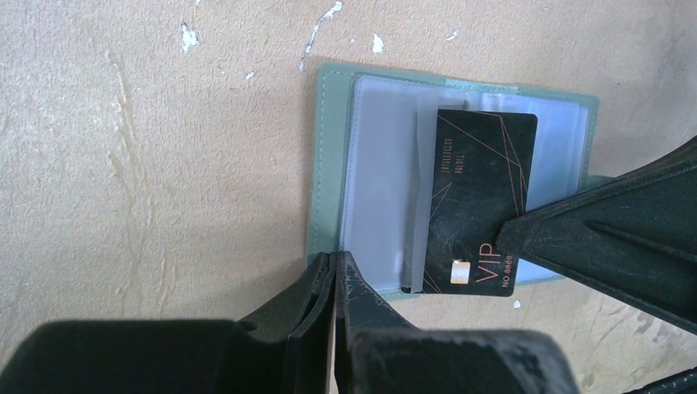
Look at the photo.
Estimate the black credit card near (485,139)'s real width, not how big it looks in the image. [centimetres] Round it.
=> 4
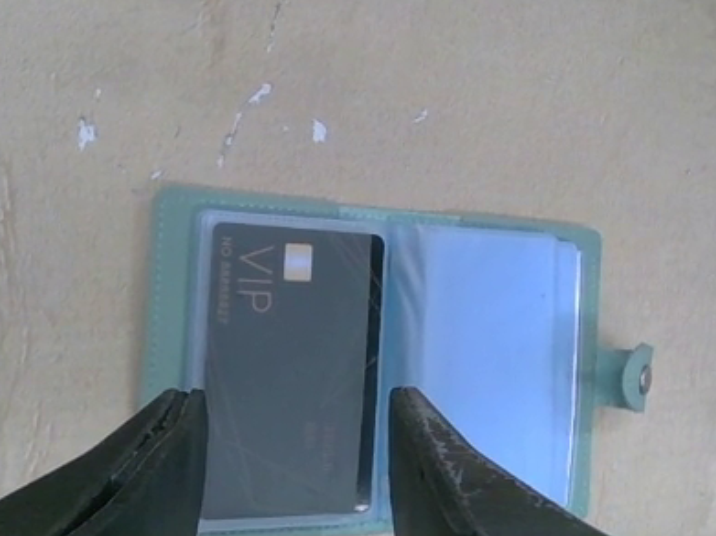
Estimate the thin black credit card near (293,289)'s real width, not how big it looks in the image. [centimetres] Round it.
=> 5
